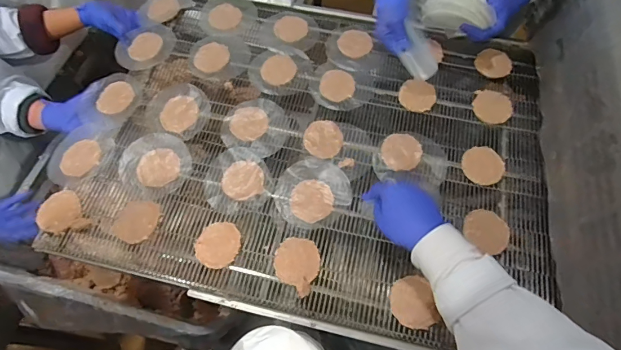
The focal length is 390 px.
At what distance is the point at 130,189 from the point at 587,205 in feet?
2.246

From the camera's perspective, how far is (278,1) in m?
1.191

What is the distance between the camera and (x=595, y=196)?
496mm

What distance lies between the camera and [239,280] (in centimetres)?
59.6

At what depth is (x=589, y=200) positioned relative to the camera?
1.660 feet

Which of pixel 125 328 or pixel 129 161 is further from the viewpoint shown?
pixel 125 328

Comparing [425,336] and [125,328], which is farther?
[125,328]

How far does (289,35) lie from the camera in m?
0.813

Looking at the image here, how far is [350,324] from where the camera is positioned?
55.9 centimetres

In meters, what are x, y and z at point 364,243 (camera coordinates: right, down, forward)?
(0.085, 0.108, 0.615)

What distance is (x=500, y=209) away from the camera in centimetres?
63.7

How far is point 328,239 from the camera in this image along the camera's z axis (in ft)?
2.030

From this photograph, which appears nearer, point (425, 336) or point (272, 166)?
point (425, 336)

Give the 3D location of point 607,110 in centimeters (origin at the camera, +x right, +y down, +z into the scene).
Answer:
(39.6, -8.5, 51.7)

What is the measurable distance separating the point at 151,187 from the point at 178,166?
5.7 cm

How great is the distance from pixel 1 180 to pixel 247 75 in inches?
25.79

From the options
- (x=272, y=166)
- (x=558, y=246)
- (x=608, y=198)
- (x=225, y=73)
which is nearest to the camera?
(x=608, y=198)

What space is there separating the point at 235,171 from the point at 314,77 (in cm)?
24.6

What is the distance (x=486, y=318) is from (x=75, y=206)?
2.073 feet

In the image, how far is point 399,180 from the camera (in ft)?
2.171

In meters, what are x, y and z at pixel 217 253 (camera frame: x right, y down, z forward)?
(-0.145, 0.122, 0.603)

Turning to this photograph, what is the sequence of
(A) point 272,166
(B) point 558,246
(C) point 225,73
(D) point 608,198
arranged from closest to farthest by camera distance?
(D) point 608,198, (B) point 558,246, (A) point 272,166, (C) point 225,73

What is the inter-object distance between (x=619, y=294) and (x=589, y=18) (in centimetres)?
42.7
